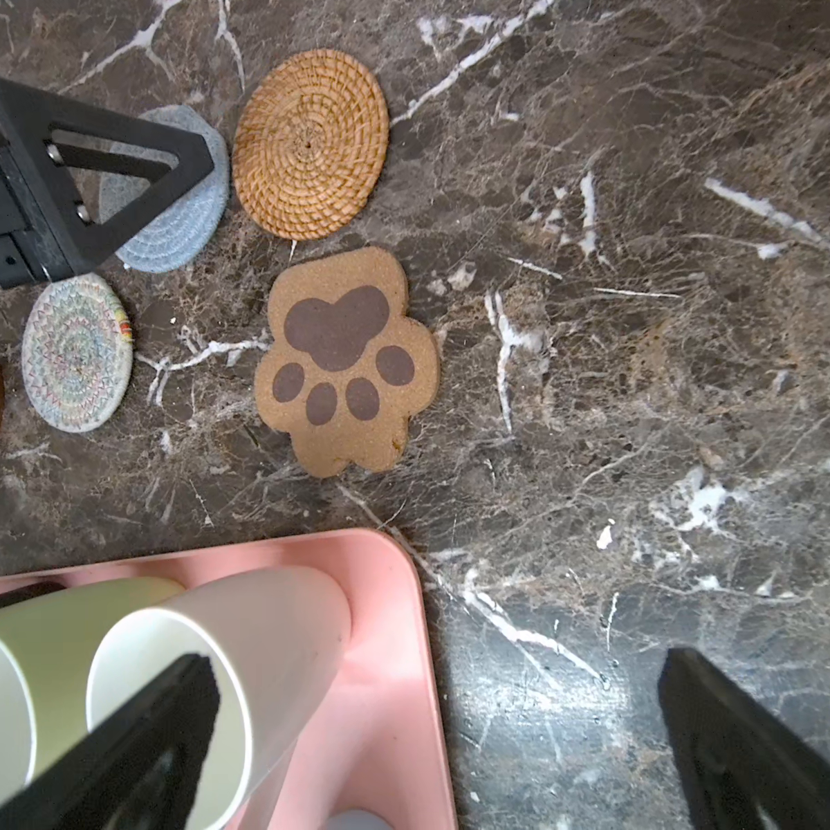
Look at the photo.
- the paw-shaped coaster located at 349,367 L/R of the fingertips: Left
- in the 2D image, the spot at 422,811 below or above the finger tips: Below
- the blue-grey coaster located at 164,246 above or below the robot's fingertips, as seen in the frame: Above
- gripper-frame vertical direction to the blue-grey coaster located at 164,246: Up
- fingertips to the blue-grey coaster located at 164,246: 0.319 m
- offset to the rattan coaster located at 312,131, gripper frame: 0.078 m to the left, then 0.104 m up, then 0.258 m forward
